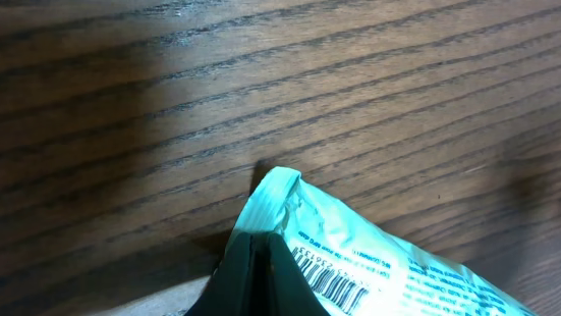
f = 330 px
To bring the packet at pixel (372, 275) to the horizontal middle of the image, push it to the left.
Best lateral move for the gripper to clear the barcode at pixel (333, 285): left.
